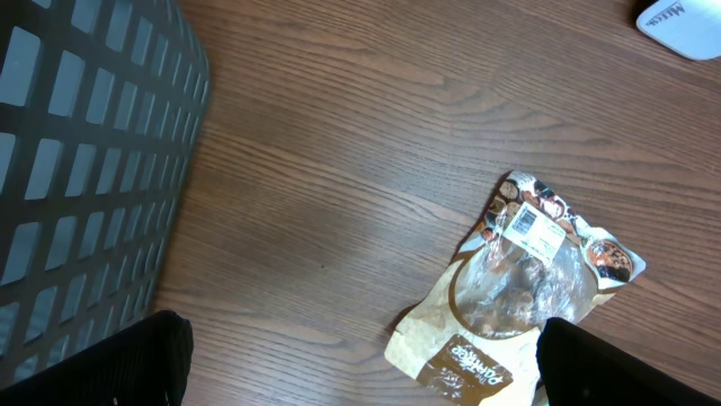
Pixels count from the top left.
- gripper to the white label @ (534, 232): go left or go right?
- right
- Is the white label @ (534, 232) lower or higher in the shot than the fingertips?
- higher
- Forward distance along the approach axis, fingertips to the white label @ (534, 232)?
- 9.0in
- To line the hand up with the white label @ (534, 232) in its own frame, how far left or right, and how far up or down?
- right by 6.4in, then down by 4.1in
